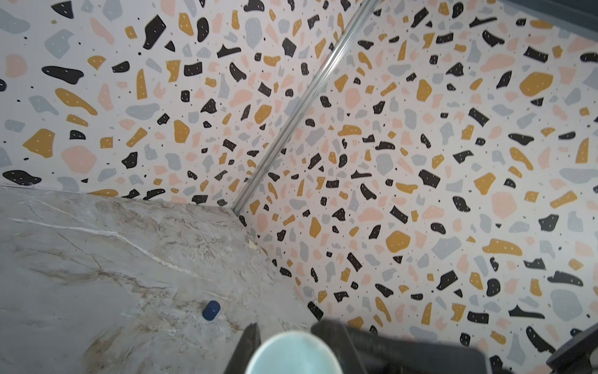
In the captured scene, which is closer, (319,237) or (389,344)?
(389,344)

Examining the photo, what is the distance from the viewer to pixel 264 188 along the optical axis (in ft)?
3.05

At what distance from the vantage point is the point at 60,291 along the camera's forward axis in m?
0.36

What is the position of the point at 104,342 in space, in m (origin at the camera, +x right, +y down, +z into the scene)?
(-0.268, 0.200, 0.340)

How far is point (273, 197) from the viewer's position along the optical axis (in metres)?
0.91

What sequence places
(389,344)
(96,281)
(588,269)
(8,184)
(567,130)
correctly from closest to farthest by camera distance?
(389,344), (96,281), (8,184), (588,269), (567,130)

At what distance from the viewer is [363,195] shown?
0.78 metres

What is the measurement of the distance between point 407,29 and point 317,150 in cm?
42.4

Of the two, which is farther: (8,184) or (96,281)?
(8,184)

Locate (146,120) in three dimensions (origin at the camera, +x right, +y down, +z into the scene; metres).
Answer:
(-0.337, -0.135, 0.567)

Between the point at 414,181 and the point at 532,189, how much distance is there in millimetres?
261

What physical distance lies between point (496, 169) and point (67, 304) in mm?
900

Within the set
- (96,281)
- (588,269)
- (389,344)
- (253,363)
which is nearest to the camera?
(253,363)

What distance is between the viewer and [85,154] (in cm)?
51.9

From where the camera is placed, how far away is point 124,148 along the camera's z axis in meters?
0.57

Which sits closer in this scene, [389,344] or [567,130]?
[389,344]

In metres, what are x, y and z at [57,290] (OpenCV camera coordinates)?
(-0.343, 0.137, 0.355)

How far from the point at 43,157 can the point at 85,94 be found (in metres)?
0.14

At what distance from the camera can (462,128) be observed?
69.1 centimetres

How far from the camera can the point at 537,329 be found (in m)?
0.56

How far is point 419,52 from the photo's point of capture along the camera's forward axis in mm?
755

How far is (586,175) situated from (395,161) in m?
0.41

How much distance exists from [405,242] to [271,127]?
0.53 meters
